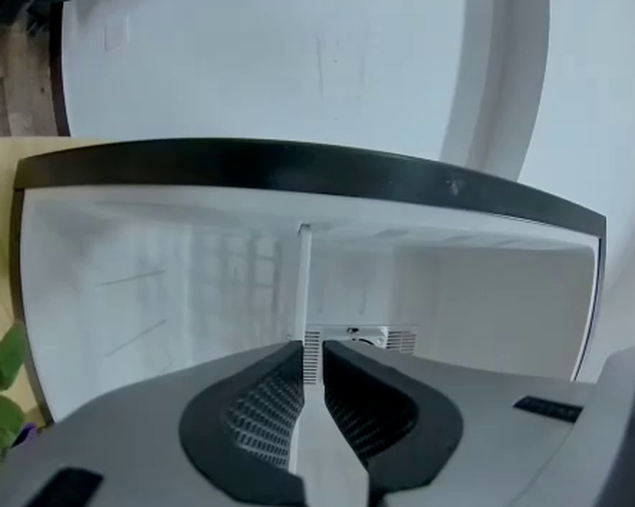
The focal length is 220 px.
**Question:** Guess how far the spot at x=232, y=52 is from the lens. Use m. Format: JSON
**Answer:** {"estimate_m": 0.358}

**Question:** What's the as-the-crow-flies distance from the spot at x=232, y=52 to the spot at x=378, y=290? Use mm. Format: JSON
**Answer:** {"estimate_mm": 588}

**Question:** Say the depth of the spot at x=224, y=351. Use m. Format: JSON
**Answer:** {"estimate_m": 0.282}

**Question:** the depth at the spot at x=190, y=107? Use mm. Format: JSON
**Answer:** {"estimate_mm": 423}

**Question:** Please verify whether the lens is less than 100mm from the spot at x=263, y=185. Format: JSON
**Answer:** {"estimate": true}

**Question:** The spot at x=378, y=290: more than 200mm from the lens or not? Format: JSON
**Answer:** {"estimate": true}

